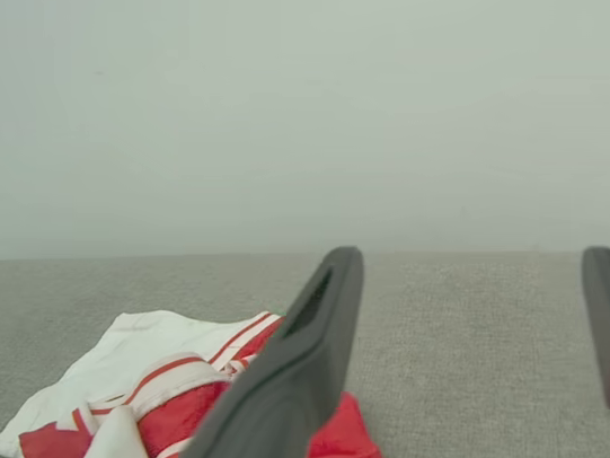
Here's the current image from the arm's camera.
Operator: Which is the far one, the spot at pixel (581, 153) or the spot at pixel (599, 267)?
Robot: spot at pixel (581, 153)
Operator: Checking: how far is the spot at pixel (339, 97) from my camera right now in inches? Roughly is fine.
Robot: 25
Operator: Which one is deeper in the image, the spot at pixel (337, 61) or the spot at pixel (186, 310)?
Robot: spot at pixel (337, 61)
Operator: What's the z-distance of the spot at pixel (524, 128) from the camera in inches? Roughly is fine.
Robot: 23
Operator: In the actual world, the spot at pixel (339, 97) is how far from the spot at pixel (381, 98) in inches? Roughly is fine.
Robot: 2
